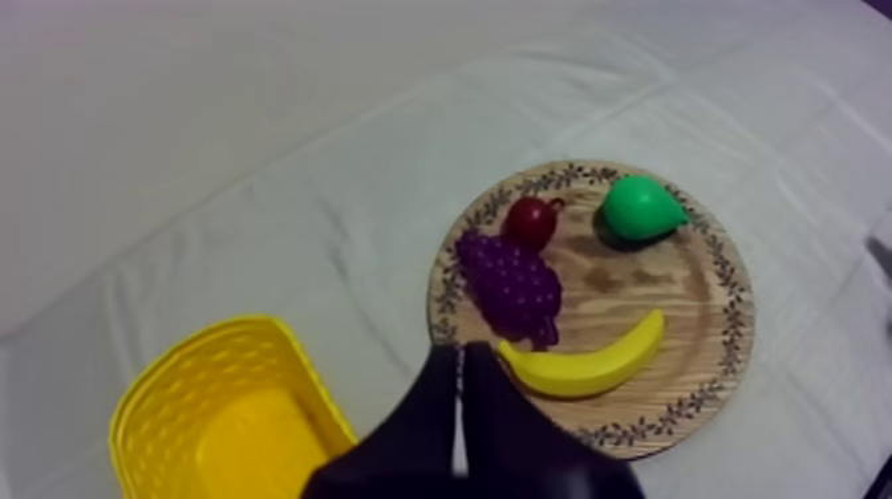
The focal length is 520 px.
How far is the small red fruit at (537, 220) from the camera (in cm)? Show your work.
Real span ≈ 4.7 cm
Endpoints: (510, 208), (553, 228)
Span in pixels = sqrt((553 - 510)^2 + (228 - 208)^2) = 47 px
Distance from the camera = focal length * real span / span in pixels = 520 * 4.7 / 47 = 52.0 cm
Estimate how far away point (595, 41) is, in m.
0.706
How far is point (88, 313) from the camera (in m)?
0.532
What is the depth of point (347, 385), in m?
0.465
